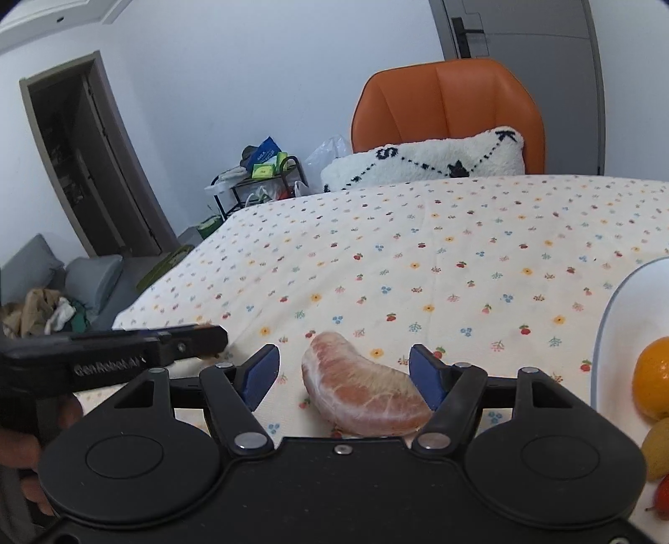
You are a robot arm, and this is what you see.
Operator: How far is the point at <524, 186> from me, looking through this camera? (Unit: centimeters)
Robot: approximately 30.8 cm
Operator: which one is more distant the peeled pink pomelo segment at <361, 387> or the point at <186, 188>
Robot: the point at <186, 188>
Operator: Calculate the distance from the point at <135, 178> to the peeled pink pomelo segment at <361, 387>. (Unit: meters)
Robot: approximately 2.812 m
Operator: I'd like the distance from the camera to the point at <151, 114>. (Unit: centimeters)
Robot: approximately 196.5 cm
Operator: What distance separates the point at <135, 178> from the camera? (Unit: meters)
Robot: approximately 2.135 m
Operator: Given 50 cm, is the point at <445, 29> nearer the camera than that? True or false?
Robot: false
